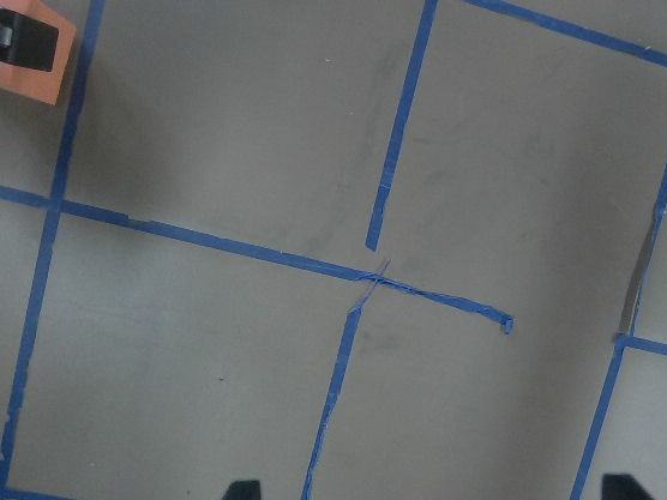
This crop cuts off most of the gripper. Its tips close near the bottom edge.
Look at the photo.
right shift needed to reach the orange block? No.
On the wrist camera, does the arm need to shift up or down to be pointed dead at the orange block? up
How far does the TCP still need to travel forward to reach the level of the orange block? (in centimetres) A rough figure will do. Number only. 24
